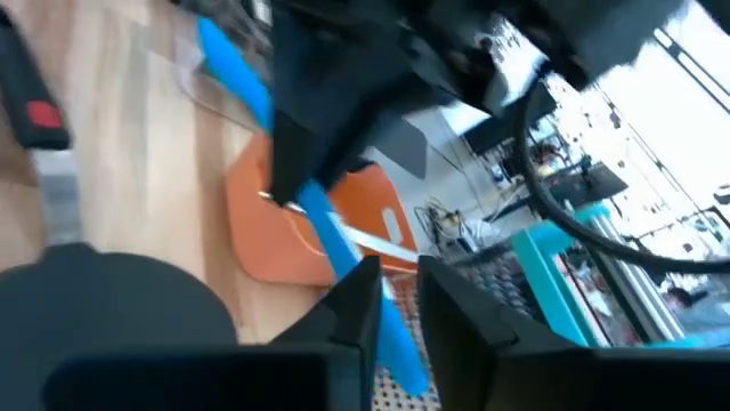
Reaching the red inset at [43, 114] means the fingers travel 20.1 centimetres to the left, 3.0 centimetres up and 12.8 centimetres forward.
